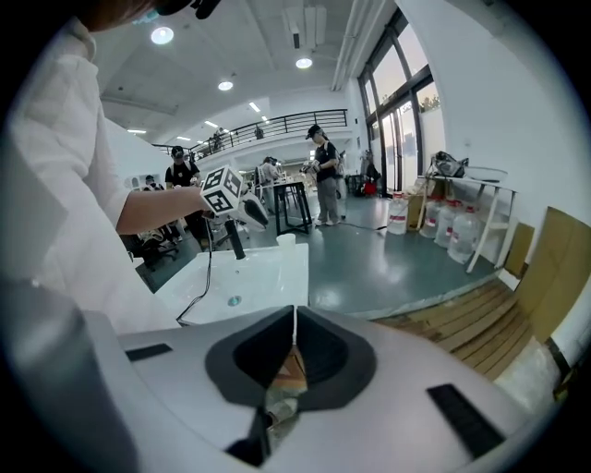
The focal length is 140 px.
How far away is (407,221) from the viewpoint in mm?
1559

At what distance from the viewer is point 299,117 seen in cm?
463.1

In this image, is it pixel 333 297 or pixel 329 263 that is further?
pixel 329 263

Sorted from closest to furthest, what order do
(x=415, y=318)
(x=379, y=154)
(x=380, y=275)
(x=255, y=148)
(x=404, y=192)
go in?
(x=415, y=318), (x=380, y=275), (x=404, y=192), (x=379, y=154), (x=255, y=148)

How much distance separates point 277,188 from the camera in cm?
188.3

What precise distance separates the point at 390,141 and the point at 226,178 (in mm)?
4341

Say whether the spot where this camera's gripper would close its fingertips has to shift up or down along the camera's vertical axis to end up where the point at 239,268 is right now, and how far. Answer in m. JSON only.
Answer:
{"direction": "down", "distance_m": 0.082}

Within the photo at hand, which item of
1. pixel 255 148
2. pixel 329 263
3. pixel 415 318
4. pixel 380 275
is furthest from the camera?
pixel 255 148

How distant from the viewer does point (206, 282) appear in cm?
48.2

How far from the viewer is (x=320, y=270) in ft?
3.98

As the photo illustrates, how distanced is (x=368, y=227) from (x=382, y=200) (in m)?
2.11

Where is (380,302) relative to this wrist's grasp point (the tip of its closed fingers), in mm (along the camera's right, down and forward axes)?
(556, 390, 685)

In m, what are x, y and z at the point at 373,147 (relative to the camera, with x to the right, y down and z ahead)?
(2.432, -2.841, 3.724)

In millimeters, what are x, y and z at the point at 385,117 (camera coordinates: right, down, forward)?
(2372, -3192, 2721)

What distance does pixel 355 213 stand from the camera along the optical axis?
2.54m

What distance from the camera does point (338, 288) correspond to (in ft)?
3.23

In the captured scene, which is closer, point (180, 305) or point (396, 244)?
point (180, 305)

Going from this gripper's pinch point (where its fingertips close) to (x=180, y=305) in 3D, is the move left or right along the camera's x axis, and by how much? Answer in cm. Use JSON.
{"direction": "left", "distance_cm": 38.1}

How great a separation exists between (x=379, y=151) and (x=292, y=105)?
3.98 metres

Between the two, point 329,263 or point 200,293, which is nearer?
point 200,293

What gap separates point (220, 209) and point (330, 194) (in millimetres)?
1863

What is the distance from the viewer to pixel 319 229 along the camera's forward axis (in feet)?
6.79

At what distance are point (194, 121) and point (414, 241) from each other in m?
8.95

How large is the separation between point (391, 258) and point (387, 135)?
372.2 centimetres

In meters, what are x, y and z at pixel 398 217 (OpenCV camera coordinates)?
(1.253, -0.225, 1.513)

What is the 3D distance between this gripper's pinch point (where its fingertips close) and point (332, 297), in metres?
0.93

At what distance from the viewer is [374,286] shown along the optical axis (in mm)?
928
